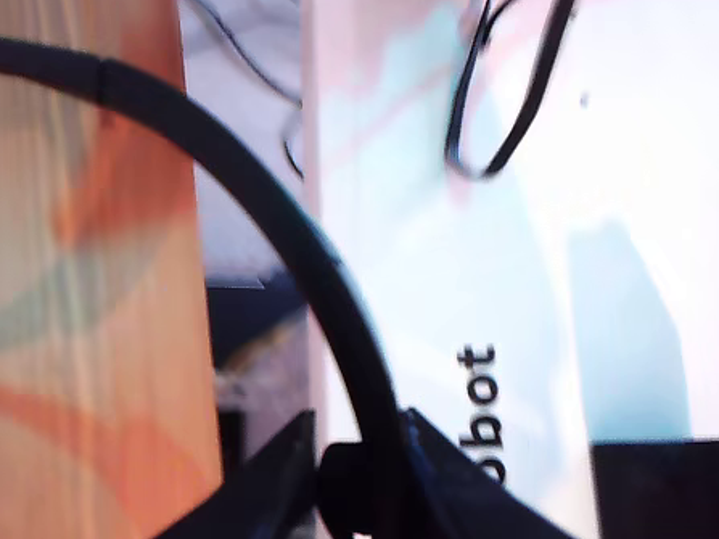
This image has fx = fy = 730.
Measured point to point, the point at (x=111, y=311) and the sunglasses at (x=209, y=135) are 0.198 m apart.
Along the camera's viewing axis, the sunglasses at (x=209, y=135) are 0.098 m out.
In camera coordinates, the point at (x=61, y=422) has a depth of 0.261 m.
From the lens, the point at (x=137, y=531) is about 0.263 m away.
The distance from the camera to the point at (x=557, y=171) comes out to 0.383 m.
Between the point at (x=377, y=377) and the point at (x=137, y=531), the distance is 0.202 m.
